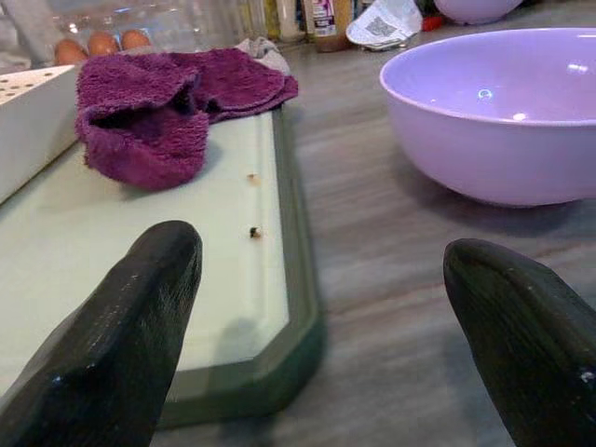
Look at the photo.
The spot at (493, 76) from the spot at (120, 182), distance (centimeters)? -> Just about 24.6 centimeters.
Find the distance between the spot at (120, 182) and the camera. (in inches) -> 9.6 inches, roughly.
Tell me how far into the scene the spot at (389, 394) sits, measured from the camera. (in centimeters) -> Somewhere near 12.8 centimeters.
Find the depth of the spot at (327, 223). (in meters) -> Depth: 0.207 meters.
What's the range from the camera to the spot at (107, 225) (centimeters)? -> Estimated at 20.5 centimeters.
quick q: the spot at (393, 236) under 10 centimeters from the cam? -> no
